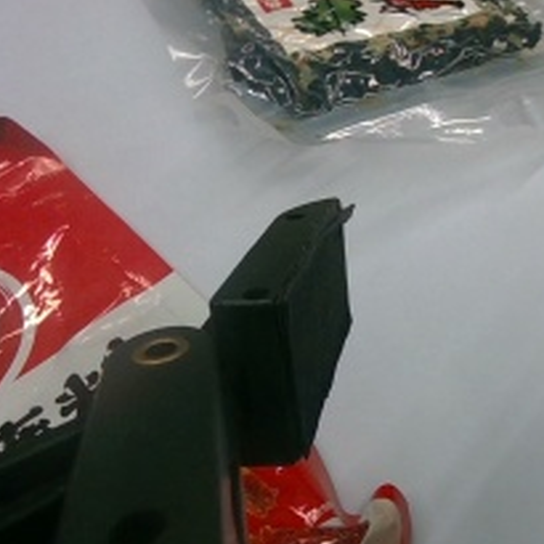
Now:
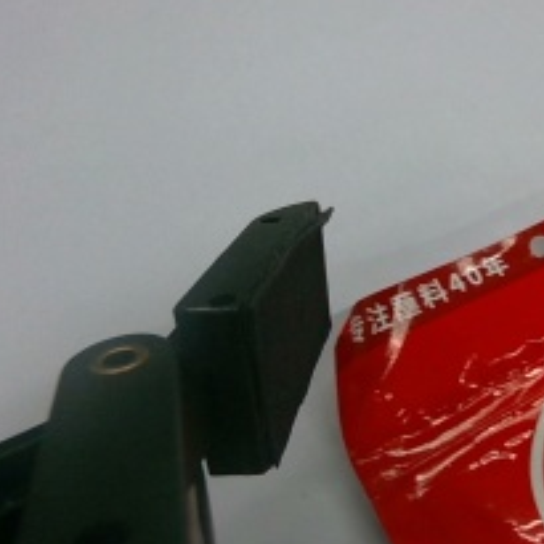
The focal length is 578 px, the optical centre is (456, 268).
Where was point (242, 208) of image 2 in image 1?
out of view
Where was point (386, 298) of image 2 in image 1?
out of view
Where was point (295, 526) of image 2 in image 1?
out of view
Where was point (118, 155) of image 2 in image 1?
out of view
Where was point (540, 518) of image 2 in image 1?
out of view
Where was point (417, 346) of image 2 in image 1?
out of view
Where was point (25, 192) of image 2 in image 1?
out of view
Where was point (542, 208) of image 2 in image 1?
out of view
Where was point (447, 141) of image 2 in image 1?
out of view
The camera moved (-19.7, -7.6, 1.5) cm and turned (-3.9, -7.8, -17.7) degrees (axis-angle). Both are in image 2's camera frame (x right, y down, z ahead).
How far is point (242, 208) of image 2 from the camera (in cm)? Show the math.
Same point in image 1: out of view, so can't triangulate
Estimated depth ~ 17.9 cm
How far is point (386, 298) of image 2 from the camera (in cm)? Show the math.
Same point in image 1: out of view, so can't triangulate
Estimated depth ~ 15.2 cm
